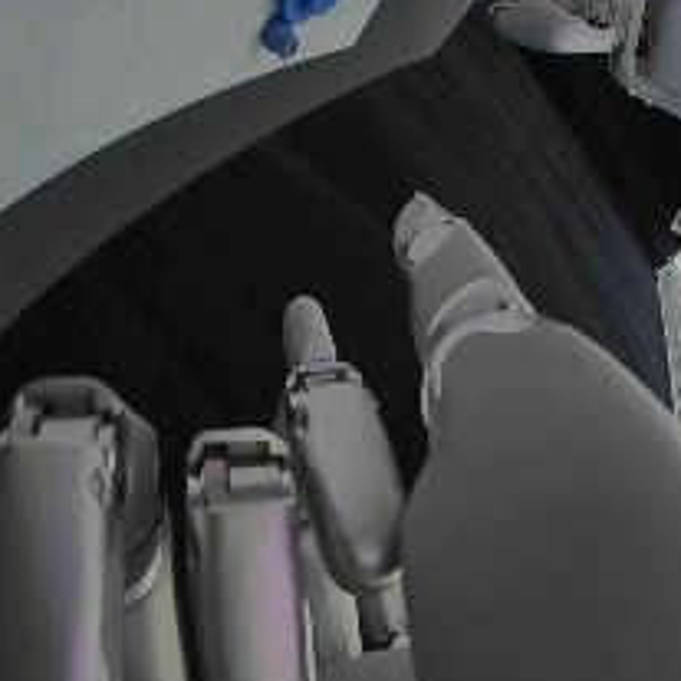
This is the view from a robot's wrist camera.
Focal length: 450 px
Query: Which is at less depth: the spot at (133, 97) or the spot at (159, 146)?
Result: the spot at (133, 97)
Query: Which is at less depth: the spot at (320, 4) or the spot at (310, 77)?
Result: the spot at (320, 4)
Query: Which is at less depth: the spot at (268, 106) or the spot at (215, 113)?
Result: the spot at (215, 113)
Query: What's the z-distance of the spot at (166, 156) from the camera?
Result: about 29.9 centimetres
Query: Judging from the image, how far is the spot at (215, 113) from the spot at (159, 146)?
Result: about 5.5 centimetres
